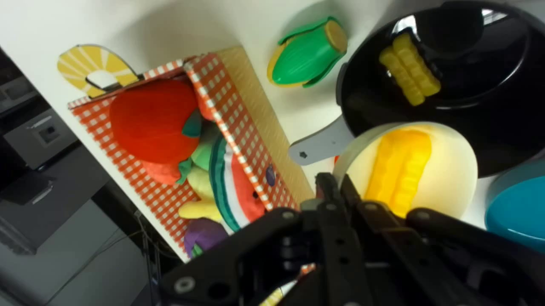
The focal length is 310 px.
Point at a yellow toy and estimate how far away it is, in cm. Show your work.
Pixel: (398, 170)
Opposite edges: (374, 160), (420, 177)
Size in the image = √((420 − 374)² + (177 − 160)²) = 49 px
True size ≈ 2.8 cm
Distance from the camera = focal length × true size / size in the image = 310 × 2.8 / 49 = 17.7 cm
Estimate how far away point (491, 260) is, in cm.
9.9
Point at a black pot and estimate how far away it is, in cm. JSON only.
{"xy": [473, 108], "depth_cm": 24.1}
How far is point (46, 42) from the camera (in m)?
0.426
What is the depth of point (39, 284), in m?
1.958
